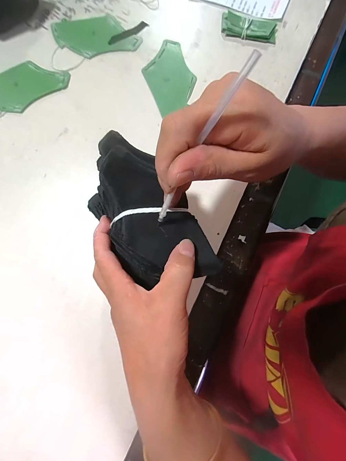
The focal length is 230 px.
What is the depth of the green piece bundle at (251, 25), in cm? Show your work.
Opposite edges: (221, 22), (275, 32)
Actual span ≈ 8.1 cm
Apparent span = √((275 - 221)² + (32 - 22)²) = 55 px
Depth = focal length · actual span / apparent span = 230 · 8.1 / 55 = 33.9 cm
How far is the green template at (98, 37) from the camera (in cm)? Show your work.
Opposite edges: (58, 46), (139, 36)
Actual span ≈ 12.3 cm
Apparent span = √((139 - 58)² + (46 - 36)²) = 82 px
Depth = focal length · actual span / apparent span = 230 · 12.3 / 82 = 34.5 cm
